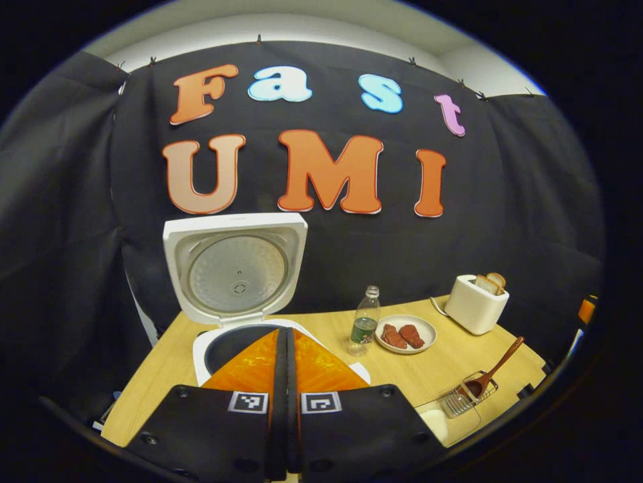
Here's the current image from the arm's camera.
- camera to the point at (126, 127) distance pls
Tell me briefly.
- Looks like 46.4 cm.
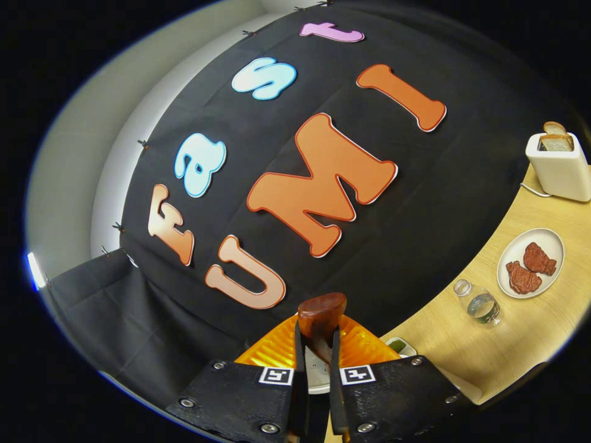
- camera to the point at (299, 331) distance pls
Tell me briefly.
- Looks like 9.9 cm.
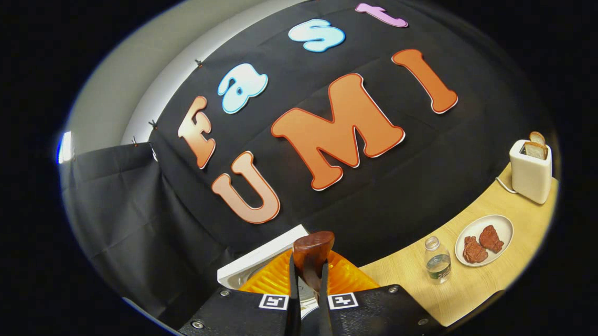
- camera to the point at (252, 166) distance pls
Tell me briefly.
- Looks like 61.4 cm.
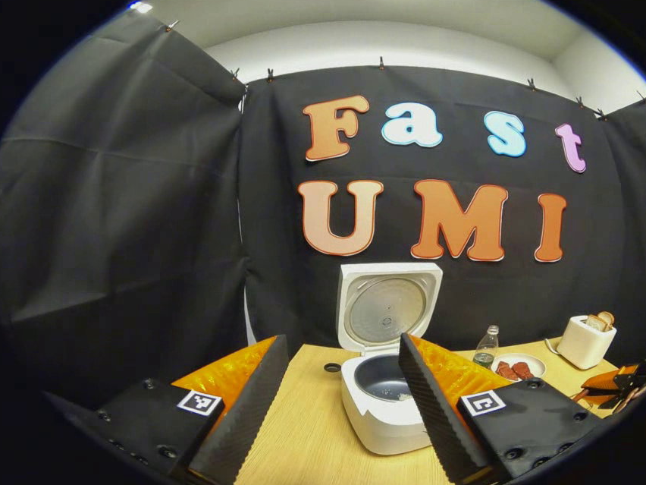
- camera to the point at (503, 325) distance pls
Tell me briefly.
- Looks like 70.8 cm.
